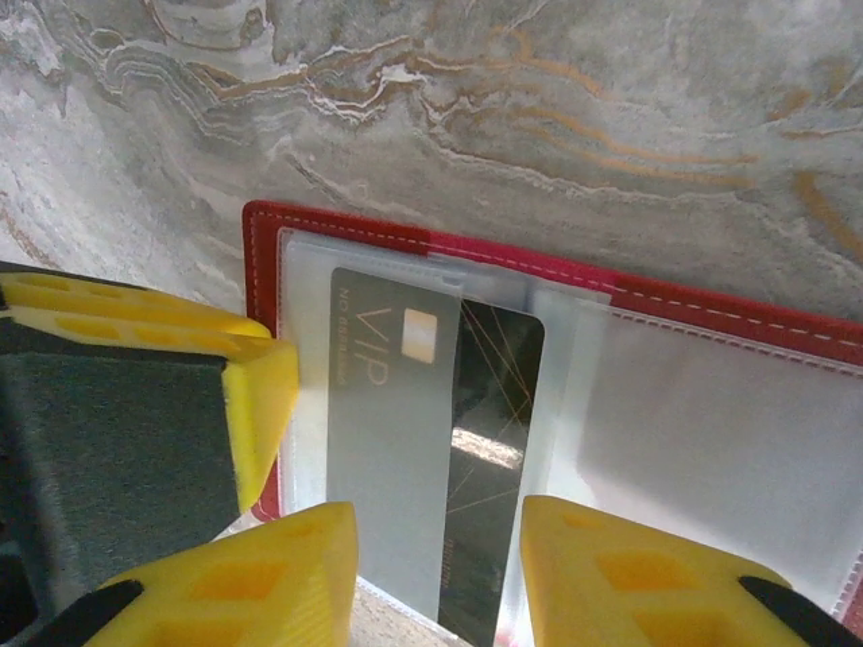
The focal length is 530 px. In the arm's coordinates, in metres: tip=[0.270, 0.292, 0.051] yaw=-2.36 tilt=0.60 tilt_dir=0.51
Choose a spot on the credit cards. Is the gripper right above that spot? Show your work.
Credit cards: pixel (406, 446)
Where the gripper would land: (504, 457)
Gap right in the image ≈ -0.025 m
Gap up in the image ≈ -0.004 m
Image right, in the arm's axes = (cos(yaw), sin(yaw)) = (cos(-2.36), sin(-2.36)) = (-0.710, -0.704)
Image up, in the arm's axes = (-sin(yaw), cos(yaw)) = (0.704, -0.710)
Move = gap right × image right + gap up × image up = -0.025 × (-0.710, -0.704) + (-0.004) × (0.704, -0.710) = (0.015, 0.020) m
Target = tip + move = (0.270, 0.292) + (0.015, 0.020) = (0.285, 0.312) m
Length of the move = √(0.015² + 0.020²) = 0.025 m
Lined up (within 0.02 m)? 0.025 ≥ 0.02, so no
